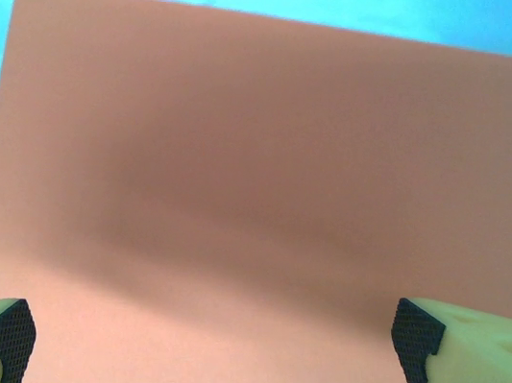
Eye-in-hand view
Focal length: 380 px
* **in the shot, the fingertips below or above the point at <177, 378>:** Above
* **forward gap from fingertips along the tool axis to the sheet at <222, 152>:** 3.7 centimetres
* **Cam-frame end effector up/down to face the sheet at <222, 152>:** Up
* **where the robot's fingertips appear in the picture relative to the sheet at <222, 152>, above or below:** Below
